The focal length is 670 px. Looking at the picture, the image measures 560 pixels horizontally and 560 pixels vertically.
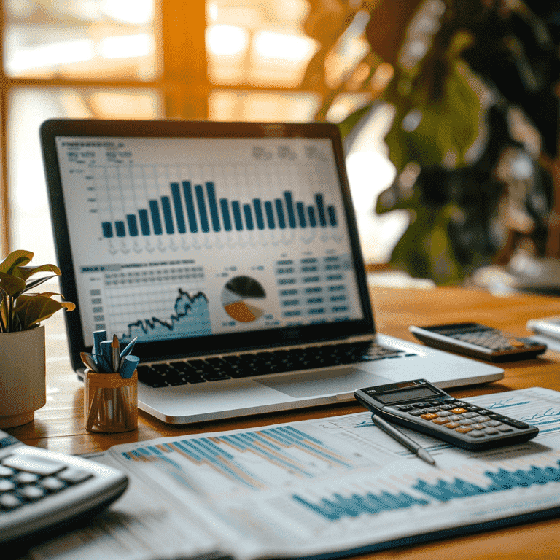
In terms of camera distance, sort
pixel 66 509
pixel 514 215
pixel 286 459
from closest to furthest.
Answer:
pixel 66 509, pixel 286 459, pixel 514 215

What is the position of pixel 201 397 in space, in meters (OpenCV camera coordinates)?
(-0.08, 0.12, 0.71)

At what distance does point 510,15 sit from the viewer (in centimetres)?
257

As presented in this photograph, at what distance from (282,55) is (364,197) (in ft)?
2.69

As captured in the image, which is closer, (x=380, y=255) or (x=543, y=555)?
(x=543, y=555)

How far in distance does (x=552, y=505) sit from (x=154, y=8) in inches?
118

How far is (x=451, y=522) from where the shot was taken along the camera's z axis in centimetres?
45

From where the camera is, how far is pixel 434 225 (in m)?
2.63

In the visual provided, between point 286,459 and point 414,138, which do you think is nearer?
point 286,459

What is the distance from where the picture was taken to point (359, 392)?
69 centimetres

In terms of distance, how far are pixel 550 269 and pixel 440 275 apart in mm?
562

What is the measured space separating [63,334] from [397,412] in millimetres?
672

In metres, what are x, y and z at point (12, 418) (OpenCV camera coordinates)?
(-0.26, 0.14, 0.65)

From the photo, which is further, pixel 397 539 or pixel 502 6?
pixel 502 6

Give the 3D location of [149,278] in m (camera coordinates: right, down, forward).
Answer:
(-0.18, 0.00, 0.90)

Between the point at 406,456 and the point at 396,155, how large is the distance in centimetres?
213

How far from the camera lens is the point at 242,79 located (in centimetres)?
324

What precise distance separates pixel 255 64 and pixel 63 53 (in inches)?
35.4

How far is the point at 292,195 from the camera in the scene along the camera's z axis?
101 centimetres

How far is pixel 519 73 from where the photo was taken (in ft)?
8.62

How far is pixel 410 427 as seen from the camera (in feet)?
2.05

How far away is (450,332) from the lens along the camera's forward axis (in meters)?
1.01

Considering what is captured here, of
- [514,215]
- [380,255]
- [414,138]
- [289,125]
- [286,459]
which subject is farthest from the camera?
[380,255]
